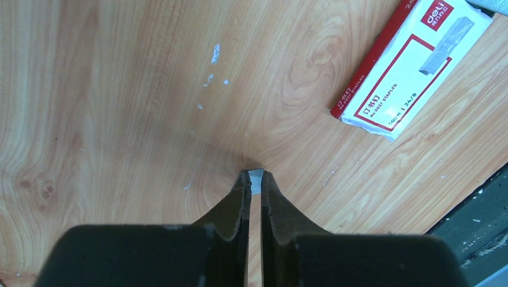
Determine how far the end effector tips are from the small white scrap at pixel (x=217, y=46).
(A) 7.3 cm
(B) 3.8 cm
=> A
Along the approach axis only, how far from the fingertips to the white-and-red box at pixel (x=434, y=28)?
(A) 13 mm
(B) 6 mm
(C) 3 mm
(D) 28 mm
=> D
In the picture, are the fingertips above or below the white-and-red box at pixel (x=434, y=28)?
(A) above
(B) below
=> B
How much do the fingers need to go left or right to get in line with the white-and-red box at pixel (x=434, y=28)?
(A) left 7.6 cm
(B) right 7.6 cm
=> B
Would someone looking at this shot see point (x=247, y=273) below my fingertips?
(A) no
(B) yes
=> B
